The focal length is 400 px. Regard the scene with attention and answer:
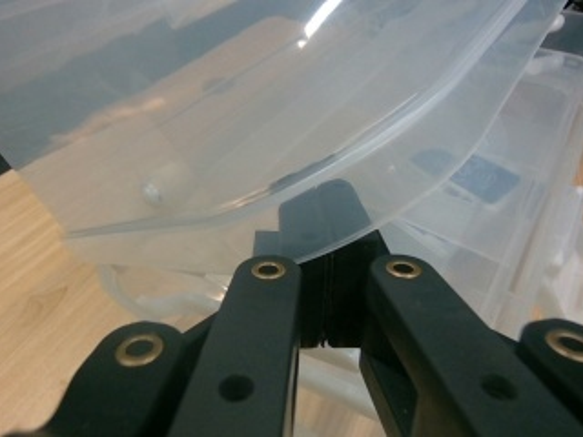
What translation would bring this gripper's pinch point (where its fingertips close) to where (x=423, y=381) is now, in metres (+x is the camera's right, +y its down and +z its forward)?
(0.011, 0.022, -0.054)

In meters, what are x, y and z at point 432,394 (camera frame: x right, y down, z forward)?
(0.020, 0.024, 0.055)

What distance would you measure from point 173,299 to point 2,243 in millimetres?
175

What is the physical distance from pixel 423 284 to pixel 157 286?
0.861 feet

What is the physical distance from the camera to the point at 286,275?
0.08 m

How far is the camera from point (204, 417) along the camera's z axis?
0.05 metres

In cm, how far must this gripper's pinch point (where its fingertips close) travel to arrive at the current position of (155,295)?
22.2

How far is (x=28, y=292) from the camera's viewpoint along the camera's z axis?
0.30 m

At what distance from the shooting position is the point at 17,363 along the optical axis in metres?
0.26

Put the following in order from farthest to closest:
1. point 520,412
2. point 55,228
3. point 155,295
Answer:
point 55,228 → point 155,295 → point 520,412

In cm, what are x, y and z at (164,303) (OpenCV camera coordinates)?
(-9.5, 6.3, 29.3)

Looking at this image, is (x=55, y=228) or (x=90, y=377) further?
(x=55, y=228)

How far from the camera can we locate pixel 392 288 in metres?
0.07

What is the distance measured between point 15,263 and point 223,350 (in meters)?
0.34

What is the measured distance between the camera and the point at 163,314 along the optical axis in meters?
0.29

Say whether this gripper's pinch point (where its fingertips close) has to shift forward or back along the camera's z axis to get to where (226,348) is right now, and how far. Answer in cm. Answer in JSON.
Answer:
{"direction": "back", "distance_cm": 5.3}

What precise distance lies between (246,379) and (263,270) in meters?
0.03

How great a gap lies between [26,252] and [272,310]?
13.56 inches

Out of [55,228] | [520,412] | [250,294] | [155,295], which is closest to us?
[520,412]

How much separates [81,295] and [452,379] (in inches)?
12.21

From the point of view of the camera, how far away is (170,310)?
0.951 feet

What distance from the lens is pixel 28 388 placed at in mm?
251

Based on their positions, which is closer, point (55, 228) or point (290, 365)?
point (290, 365)

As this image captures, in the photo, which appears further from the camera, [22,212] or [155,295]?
[22,212]

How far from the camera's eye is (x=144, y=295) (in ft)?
0.97

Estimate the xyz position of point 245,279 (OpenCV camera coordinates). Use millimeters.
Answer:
(-9, 12, 77)

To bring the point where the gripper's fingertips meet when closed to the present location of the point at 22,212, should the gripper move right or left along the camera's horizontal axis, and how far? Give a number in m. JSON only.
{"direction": "left", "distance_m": 0.260}
